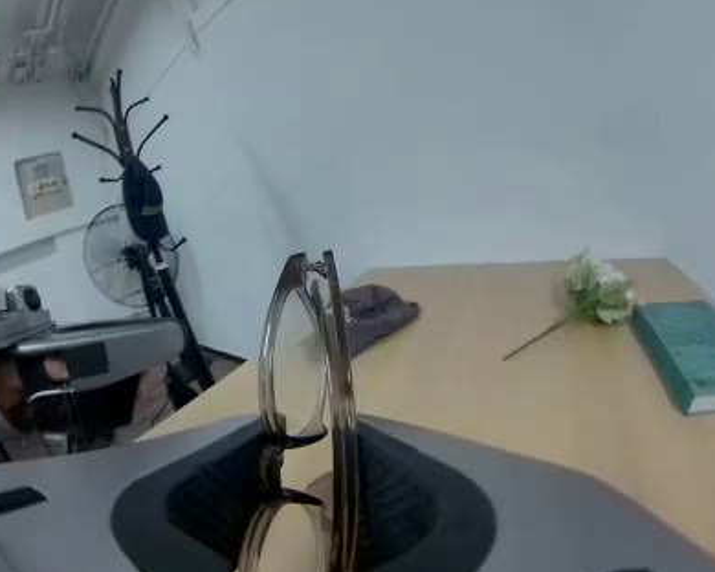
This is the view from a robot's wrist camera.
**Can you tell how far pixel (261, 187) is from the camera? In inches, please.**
I'd estimate 53.5 inches.

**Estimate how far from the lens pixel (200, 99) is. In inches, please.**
51.7 inches.

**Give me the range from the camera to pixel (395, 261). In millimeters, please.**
Estimated at 1167 millimeters.

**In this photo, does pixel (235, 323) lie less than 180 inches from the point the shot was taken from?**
yes

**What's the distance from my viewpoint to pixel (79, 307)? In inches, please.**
Pixel (79, 307) sits about 78.4 inches away.

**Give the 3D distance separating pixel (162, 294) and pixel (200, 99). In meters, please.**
Just about 1.239 meters.

